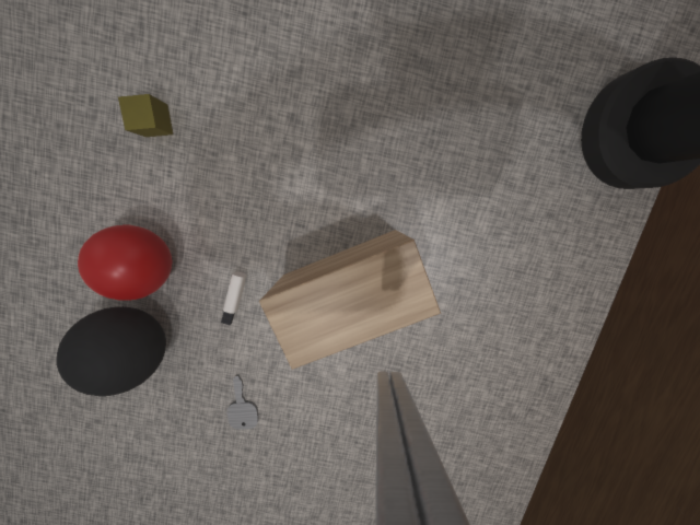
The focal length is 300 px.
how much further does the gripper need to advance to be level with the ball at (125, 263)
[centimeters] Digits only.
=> 7.5
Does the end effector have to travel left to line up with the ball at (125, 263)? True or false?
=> True
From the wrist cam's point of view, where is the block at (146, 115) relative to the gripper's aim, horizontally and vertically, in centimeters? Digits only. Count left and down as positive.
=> [16.5, -13.6]
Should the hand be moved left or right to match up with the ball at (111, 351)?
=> left
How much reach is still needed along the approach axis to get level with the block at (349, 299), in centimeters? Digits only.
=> 5.9
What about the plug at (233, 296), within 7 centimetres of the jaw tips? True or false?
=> False
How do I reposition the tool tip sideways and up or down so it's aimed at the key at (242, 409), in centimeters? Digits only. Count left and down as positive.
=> [12.1, 11.3]
